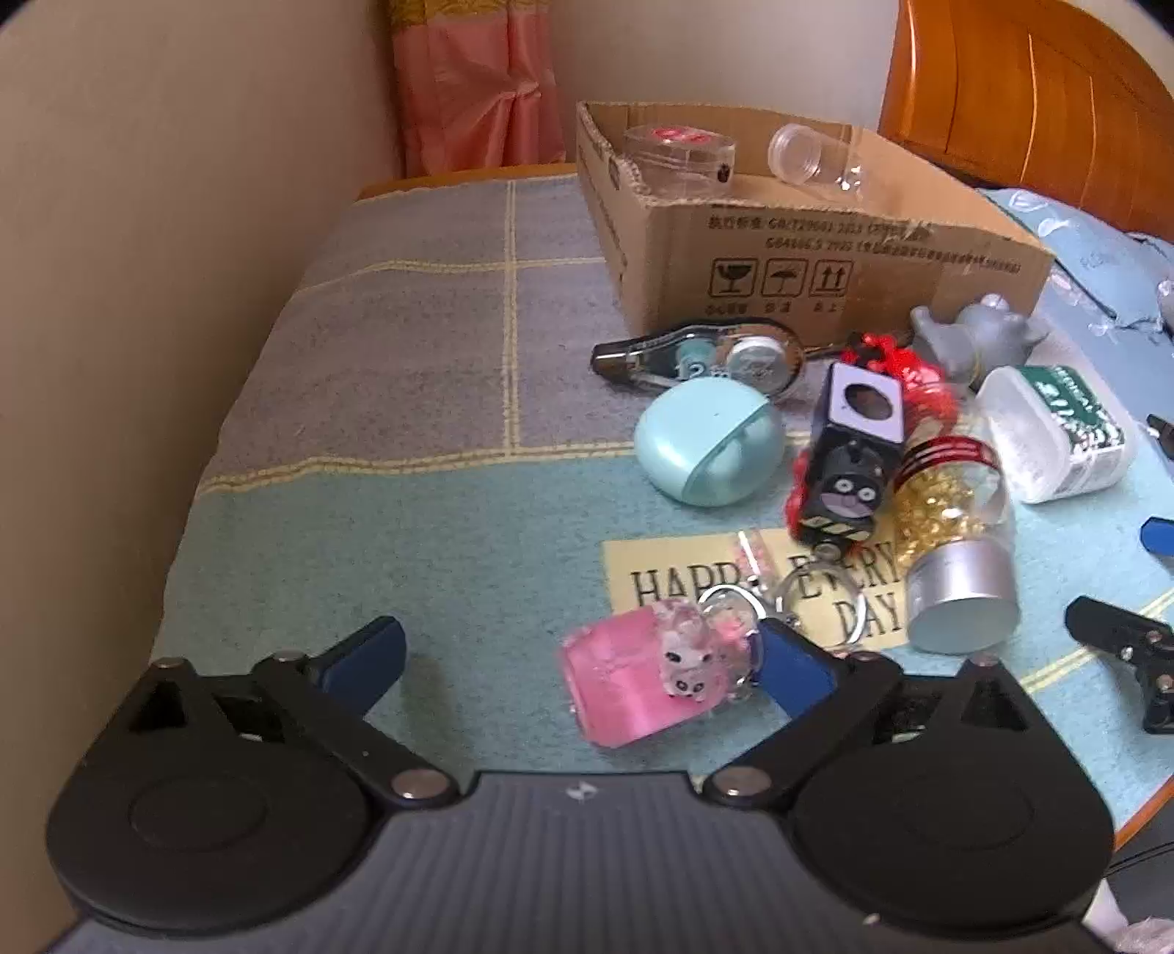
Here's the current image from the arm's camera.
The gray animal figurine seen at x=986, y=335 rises 5.1 cm from the table.
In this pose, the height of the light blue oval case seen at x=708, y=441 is 2.2 cm.
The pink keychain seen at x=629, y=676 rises 3.4 cm from the table.
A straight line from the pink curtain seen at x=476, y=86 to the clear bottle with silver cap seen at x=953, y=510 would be 75.6 cm long.
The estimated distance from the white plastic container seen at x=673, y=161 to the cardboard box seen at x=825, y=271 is 16.9 cm.
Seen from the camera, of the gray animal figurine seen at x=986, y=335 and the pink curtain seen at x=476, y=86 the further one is the pink curtain.
